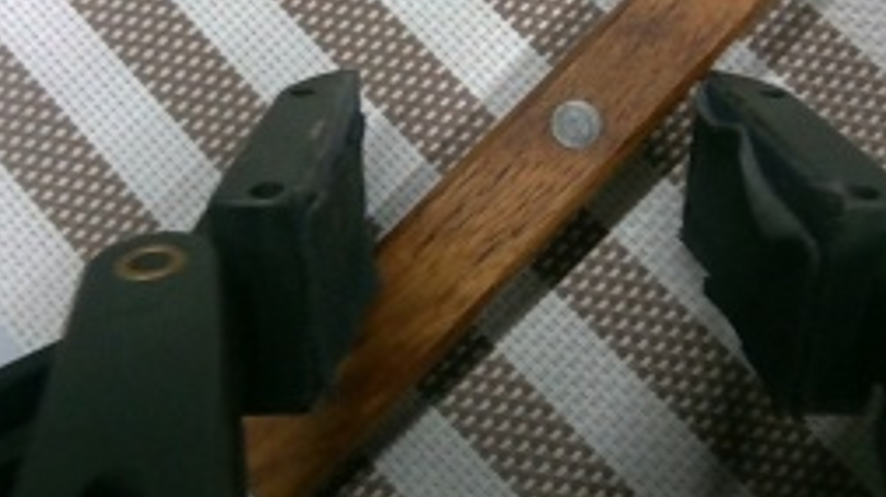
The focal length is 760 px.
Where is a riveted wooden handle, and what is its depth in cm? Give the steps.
Location: (467, 239)
Endpoints: (469, 152), (554, 230)
Apparent size = sqrt((554 - 469)^2 + (230 - 152)^2) = 115 px
Physical size: about 1.6 cm
Depth = focal length * physical size / apparent size = 760 * 1.6 / 115 = 10.6 cm
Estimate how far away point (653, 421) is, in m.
0.101
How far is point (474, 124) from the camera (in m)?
0.109
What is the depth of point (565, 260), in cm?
10.6
